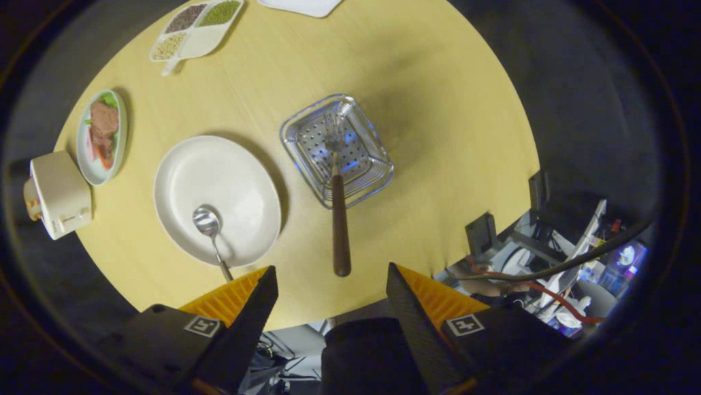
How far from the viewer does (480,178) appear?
1.026ft

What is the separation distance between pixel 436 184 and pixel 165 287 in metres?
0.561

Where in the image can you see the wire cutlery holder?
(367, 139)

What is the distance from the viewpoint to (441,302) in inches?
3.80

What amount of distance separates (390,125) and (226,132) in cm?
22.5

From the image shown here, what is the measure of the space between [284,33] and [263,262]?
405 mm

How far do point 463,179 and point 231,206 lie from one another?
1.126 feet

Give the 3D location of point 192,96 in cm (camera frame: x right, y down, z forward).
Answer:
(-23.2, -17.0, 23.5)

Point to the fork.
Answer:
(339,208)

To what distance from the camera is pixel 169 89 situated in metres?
0.222

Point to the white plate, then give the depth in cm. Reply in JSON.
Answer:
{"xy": [224, 174], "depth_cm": 26.4}

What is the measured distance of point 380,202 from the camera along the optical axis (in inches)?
12.12

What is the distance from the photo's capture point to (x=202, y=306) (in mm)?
82

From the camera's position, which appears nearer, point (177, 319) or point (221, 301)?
point (177, 319)

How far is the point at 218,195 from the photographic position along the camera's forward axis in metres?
0.271

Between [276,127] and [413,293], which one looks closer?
[413,293]

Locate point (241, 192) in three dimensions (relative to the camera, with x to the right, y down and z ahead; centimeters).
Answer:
(-14.4, -0.7, 27.3)

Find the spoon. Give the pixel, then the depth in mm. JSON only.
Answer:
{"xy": [209, 227], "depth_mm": 273}

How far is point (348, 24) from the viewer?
240 mm

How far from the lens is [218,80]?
0.775 feet

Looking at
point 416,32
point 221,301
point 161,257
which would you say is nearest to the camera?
point 221,301
